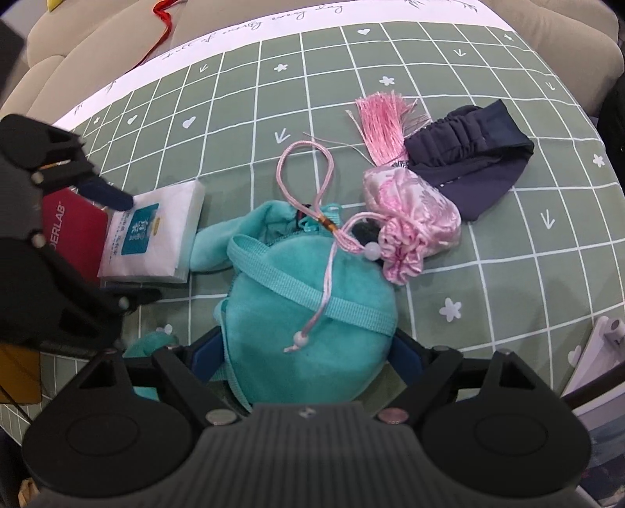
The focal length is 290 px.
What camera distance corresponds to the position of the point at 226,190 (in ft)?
0.677

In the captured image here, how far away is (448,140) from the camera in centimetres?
14.6

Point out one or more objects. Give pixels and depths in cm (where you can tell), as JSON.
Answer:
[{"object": "green grid cloth", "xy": [242, 117], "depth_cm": 22.7}, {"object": "pink tasselled sachet", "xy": [410, 215], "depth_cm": 14.3}, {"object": "teal plush pouch", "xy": [305, 312], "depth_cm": 13.3}, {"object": "red box", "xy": [74, 231], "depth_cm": 18.5}, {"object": "beige sofa", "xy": [97, 51]}]

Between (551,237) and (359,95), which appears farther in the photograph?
(359,95)

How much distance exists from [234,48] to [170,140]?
149 mm

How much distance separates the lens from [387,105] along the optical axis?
0.650 feet

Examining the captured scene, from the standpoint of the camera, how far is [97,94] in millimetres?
337

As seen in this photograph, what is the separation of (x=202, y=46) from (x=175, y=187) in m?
0.264

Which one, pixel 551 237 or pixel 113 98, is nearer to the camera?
pixel 551 237

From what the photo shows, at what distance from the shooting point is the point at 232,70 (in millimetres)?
256

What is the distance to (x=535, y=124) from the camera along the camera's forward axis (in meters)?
0.172

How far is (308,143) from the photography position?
203mm

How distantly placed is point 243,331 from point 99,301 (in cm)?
7.7

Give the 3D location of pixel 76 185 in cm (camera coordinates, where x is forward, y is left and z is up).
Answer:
(13.6, 14.5, 4.9)

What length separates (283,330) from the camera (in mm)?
135

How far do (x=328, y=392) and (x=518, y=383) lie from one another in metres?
0.085

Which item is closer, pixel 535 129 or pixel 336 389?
pixel 336 389

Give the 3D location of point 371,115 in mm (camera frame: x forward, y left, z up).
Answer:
(199, -48, 112)
